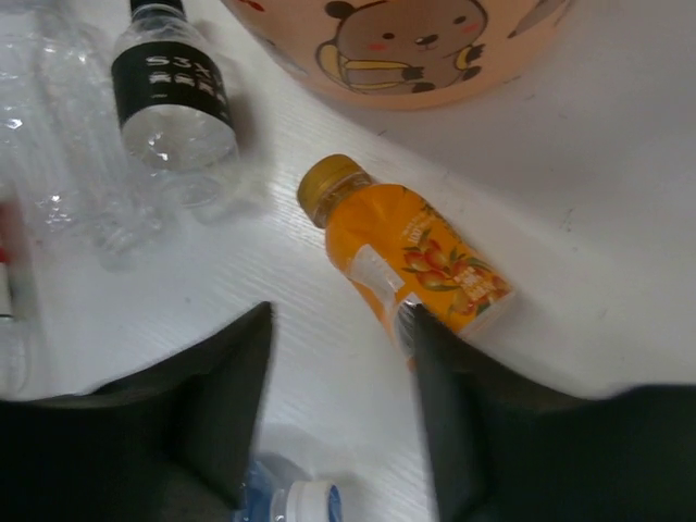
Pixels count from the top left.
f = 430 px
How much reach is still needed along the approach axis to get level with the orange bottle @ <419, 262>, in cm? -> about 3.7 cm
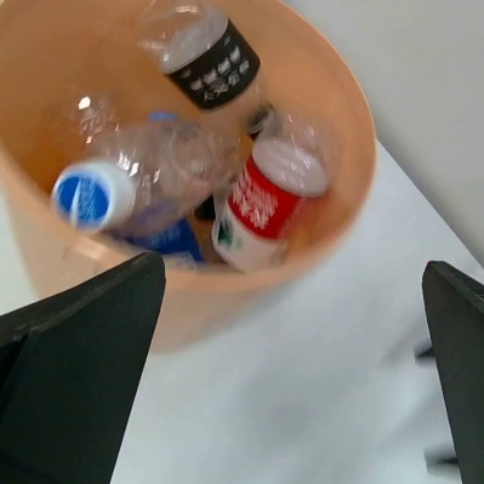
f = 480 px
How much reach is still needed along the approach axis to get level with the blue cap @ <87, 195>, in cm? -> about 4.7 cm
